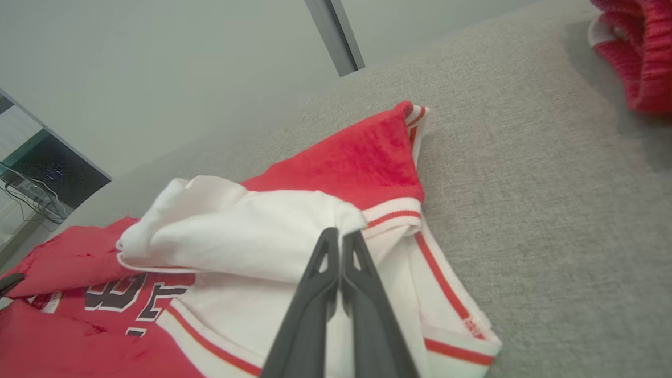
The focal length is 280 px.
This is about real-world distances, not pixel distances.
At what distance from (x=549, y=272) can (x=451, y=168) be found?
7.1cm

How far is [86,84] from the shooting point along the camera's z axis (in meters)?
0.800

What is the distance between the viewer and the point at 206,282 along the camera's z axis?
161mm

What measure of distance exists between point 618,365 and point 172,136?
3.422 feet

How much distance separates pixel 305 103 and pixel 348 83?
0.053 meters

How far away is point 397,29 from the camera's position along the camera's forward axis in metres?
0.594

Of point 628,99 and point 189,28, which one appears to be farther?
point 189,28

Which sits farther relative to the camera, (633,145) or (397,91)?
(397,91)

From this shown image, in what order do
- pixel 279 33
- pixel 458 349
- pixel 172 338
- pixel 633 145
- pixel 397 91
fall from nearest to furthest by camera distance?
pixel 458 349, pixel 633 145, pixel 172 338, pixel 397 91, pixel 279 33

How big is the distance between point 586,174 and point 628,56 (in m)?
0.086

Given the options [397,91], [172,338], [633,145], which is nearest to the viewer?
[633,145]

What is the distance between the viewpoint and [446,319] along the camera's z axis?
10.2 cm

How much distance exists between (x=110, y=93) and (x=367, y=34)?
29.66 inches

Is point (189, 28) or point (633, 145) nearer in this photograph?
point (633, 145)

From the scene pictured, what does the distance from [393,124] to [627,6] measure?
4.95 inches

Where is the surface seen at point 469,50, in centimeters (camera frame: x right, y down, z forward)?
(11.6, -12.2, 25.2)

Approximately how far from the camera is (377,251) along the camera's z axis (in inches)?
4.52

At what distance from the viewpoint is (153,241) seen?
0.124 metres

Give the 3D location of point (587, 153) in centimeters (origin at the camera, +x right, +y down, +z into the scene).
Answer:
(11.5, -1.6, 12.7)

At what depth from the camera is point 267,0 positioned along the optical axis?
59.7 cm

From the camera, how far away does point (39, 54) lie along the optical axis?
0.753 m

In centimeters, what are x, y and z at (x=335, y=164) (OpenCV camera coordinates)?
(-0.1, -1.4, 16.4)

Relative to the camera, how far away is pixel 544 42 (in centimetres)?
20.7
